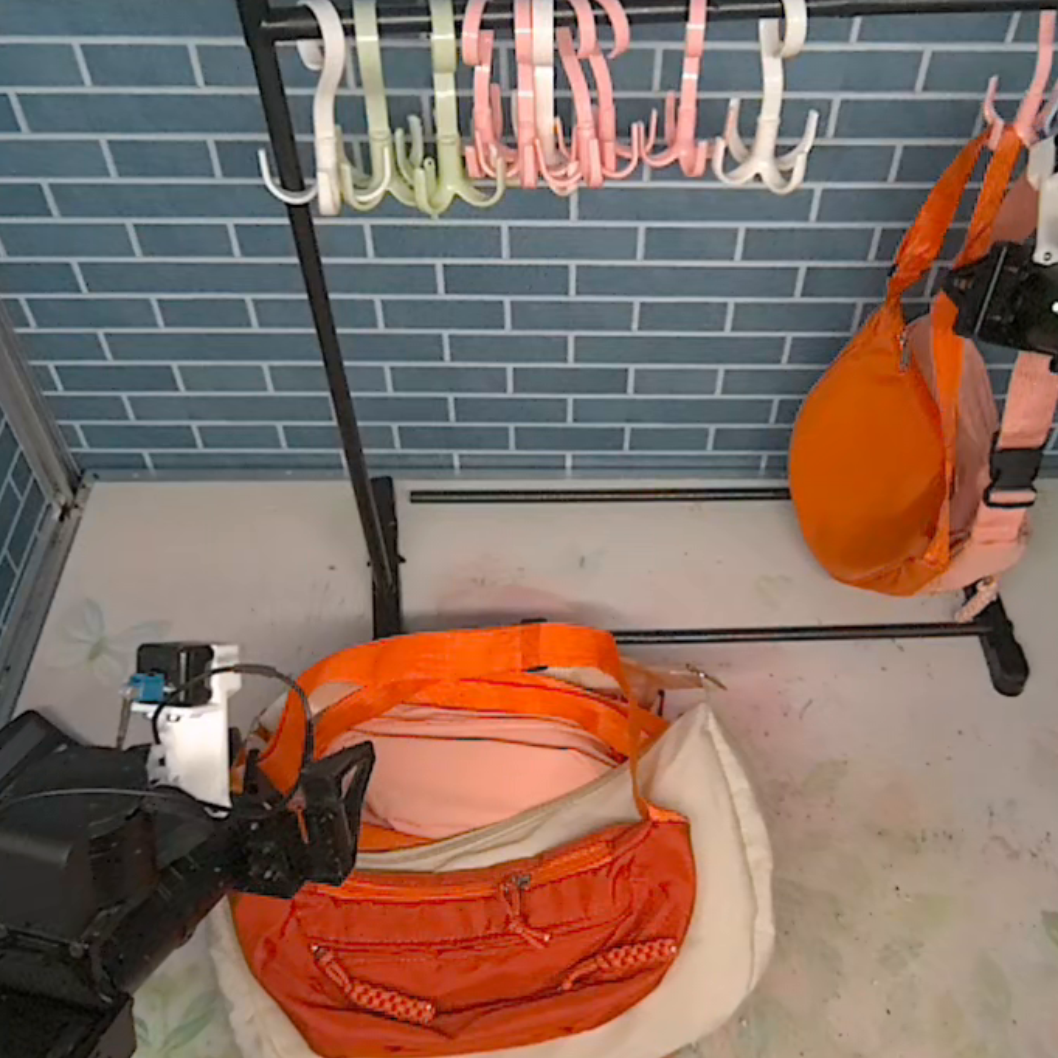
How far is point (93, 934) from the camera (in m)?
0.503
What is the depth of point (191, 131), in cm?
95.8
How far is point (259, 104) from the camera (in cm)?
72.7
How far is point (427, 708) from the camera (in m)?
0.920
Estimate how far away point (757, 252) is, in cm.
105.3
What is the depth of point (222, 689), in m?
0.603
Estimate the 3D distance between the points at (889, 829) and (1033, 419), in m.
0.359
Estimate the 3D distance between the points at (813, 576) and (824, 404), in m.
0.172
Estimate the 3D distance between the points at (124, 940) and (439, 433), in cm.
77.0
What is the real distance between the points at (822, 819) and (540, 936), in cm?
34.2
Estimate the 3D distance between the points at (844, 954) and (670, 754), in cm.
24.0
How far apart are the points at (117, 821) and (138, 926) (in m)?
0.077
